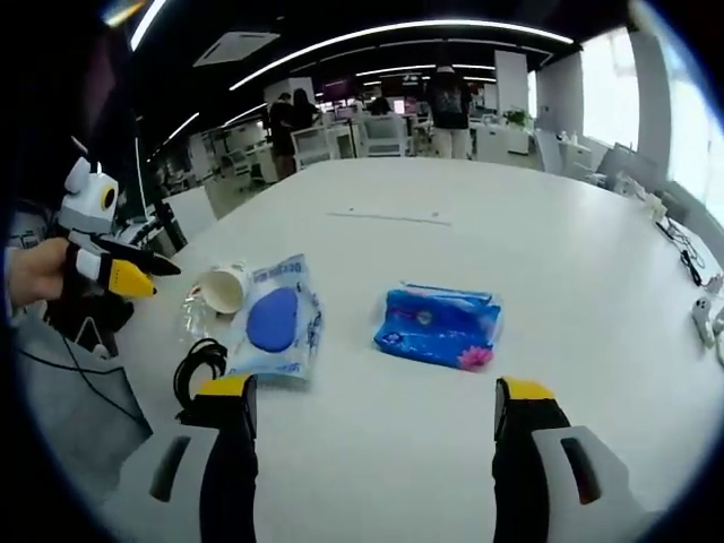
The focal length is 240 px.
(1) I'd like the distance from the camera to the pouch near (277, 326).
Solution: Along the camera's viewing axis, the pouch near (277, 326) is 28.6 centimetres out.
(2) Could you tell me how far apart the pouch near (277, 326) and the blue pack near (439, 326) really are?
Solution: In the real scene, the pouch near (277, 326) and the blue pack near (439, 326) are separated by 19.9 centimetres, point to point.
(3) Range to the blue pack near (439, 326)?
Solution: Along the camera's viewing axis, the blue pack near (439, 326) is 25.7 centimetres out.
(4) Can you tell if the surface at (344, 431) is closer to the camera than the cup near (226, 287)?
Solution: Yep.
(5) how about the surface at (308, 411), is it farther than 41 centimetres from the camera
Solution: Nope.
